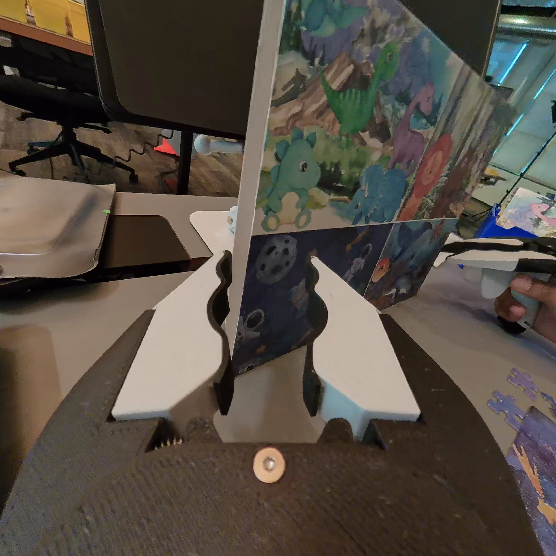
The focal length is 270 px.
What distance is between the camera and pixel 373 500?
0.148ft

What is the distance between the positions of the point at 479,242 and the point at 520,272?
0.055 m

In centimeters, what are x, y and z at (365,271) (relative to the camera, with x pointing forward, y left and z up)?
(23.6, -7.6, 0.4)

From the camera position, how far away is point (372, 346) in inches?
3.16

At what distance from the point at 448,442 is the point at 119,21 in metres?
0.168

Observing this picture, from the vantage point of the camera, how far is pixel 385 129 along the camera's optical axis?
16.2 cm

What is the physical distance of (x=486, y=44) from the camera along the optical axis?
1.110ft

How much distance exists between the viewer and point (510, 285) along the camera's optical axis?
1.027 ft

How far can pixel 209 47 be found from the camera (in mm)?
121

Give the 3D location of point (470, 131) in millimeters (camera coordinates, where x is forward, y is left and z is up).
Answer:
(229, -161, 121)

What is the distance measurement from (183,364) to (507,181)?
6277mm

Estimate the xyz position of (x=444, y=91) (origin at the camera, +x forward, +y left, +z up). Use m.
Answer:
(0.178, -0.107, 0.120)

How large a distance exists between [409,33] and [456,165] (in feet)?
0.494

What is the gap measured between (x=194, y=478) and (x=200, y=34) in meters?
0.159

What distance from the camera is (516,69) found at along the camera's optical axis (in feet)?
16.540

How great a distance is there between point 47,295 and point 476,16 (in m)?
0.493

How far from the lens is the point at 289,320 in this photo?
194 mm

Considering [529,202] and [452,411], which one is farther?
[529,202]

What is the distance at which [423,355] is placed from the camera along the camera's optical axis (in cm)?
7.8

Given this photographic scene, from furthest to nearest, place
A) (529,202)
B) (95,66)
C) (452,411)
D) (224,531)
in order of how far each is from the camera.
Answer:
(529,202)
(95,66)
(452,411)
(224,531)

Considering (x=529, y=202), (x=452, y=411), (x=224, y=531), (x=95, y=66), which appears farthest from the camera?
(x=529, y=202)

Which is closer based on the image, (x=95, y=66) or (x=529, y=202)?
(x=95, y=66)

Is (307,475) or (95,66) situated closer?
(307,475)
